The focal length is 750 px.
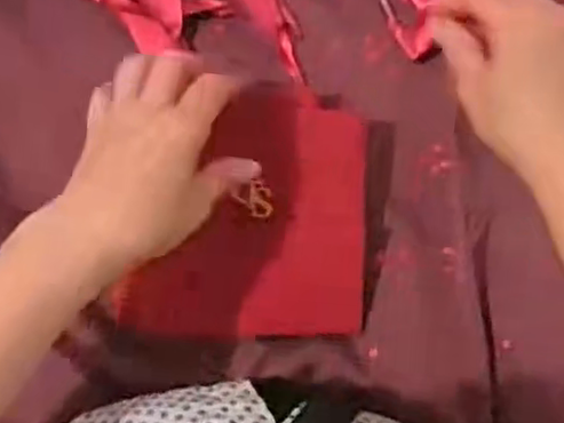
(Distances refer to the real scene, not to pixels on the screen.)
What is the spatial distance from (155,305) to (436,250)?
183 millimetres

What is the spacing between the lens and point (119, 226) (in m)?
0.366

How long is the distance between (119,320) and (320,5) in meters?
0.251

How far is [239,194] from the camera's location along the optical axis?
45.8 cm

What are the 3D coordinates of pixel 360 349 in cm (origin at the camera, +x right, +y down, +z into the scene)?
(4.9, 8.7, 47.3)

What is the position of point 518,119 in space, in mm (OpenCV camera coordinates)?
(116, -45, 375)

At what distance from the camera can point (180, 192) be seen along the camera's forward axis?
0.379m

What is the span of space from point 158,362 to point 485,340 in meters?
0.206

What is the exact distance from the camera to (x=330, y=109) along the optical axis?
0.492m

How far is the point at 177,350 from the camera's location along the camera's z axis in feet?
1.527

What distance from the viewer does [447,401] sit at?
46.7 centimetres

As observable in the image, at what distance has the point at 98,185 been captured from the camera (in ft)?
1.197

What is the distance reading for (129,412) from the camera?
407 mm

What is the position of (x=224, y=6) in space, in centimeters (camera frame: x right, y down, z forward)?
(-3.9, -13.8, 50.6)

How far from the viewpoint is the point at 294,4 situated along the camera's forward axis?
0.516 m

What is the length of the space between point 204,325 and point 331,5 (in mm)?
234
